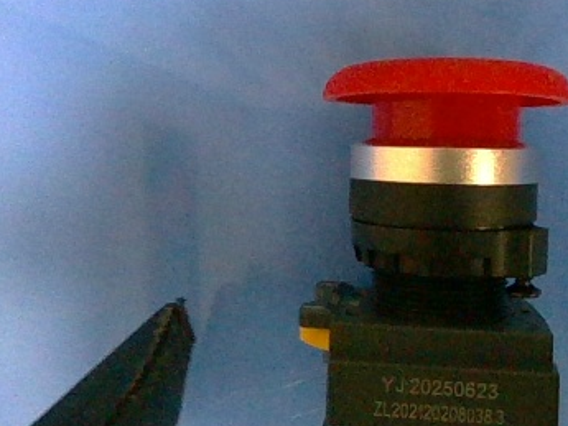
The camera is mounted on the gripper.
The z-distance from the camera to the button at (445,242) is 91 millimeters.
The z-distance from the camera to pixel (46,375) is 136 millimeters.
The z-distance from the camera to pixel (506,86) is 85 millimeters.
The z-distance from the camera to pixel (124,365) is 85 millimeters.
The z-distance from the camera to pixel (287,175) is 127 millimeters.
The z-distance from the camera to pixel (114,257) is 133 millimeters.
